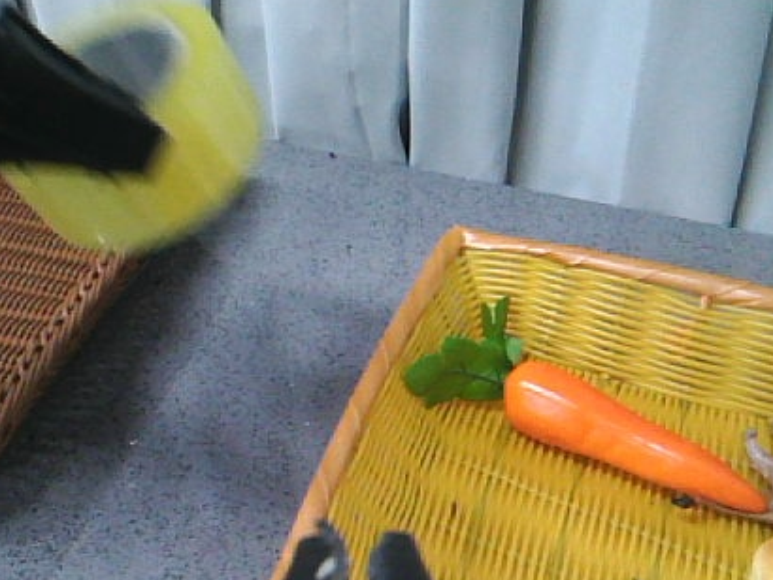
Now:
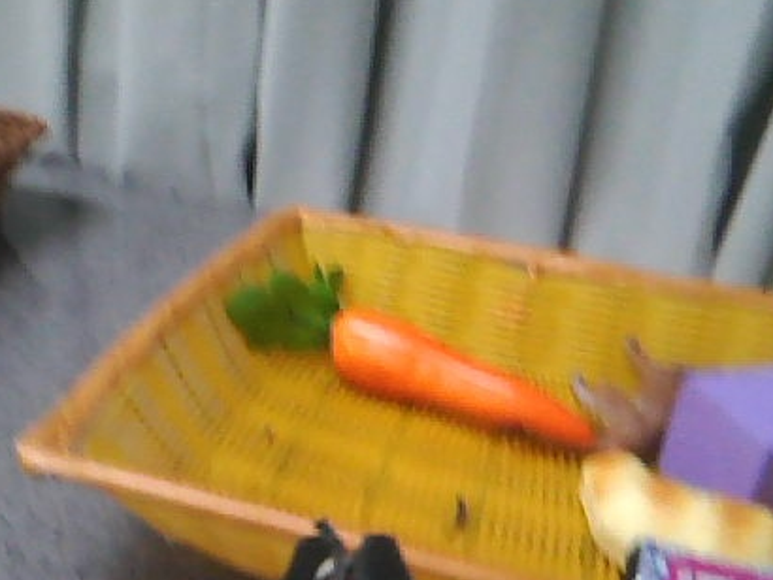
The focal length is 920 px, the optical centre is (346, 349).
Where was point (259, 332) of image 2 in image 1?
[434, 392]
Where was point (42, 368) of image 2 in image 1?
[241, 422]
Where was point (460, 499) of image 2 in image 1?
[636, 579]
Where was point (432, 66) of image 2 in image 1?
[599, 25]
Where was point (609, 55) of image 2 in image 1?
out of view
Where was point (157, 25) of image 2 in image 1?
[304, 2]
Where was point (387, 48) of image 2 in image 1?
[549, 4]
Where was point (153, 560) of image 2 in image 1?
out of view
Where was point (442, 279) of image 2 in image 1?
[611, 306]
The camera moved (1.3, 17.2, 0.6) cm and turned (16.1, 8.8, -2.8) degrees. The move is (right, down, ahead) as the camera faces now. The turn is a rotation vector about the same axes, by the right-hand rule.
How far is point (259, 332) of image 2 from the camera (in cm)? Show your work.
Same point in image 1: (434, 392)
Lens distortion: small
Without the rotation = (434, 392) rotated by (-16.1, -8.8, 2.8) degrees = (283, 663)
Parallax in y = 663 - 332 = 331 px
Pixels from centre = 663 - 349 = 314 px
Depth = (focal length × move down - pixels from centre × move ahead) / parallax = (920 × 17.2 - 314 × 0.6) / 331 = (15824 - 188.4) / 331 = 15635.6 / 331 = 47.2 cm
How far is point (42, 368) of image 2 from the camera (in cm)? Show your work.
Same point in image 1: (241, 422)
Lens distortion: small
Without the rotation = (241, 422) rotated by (-16.1, -8.8, 2.8) degrees = (71, 693)
Parallax in y = 693 - 368 = 325 px
Pixels from centre = 693 - 349 = 344 px
Depth = (focal length × move down - pixels from centre × move ahead) / parallax = (920 × 17.2 - 344 × 0.6) / 325 = (15824 - 206.4) / 325 = 15617.6 / 325 = 48.1 cm
